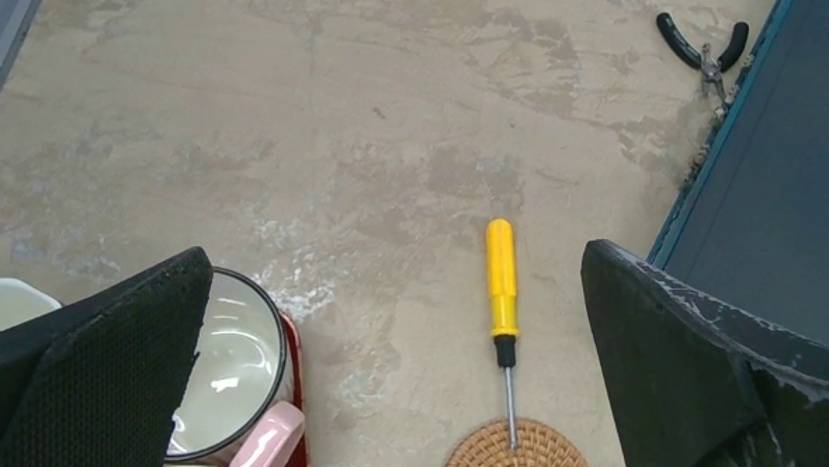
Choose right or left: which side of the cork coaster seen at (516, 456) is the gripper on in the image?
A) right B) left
B) left
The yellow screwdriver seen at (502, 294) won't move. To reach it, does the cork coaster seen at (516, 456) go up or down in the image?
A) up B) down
A) up
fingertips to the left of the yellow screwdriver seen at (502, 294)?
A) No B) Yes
B) Yes
